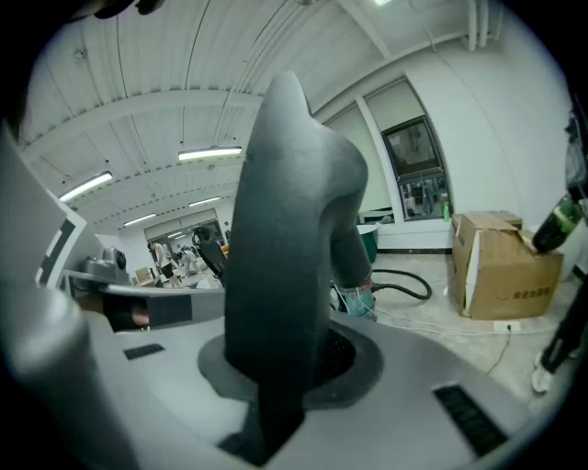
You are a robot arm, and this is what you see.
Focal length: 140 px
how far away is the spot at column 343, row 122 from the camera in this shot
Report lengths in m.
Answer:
1.94 m.
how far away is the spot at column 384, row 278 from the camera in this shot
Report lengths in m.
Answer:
1.43 m.
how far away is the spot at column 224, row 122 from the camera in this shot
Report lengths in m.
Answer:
1.76 m.
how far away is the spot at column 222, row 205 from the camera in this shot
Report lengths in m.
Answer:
5.34 m.
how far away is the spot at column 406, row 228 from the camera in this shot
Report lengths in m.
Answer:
1.66 m.
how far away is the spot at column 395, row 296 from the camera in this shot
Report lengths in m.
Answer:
1.08 m.
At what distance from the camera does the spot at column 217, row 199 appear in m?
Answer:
5.25 m.
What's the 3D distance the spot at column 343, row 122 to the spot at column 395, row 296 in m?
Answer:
2.69 m.
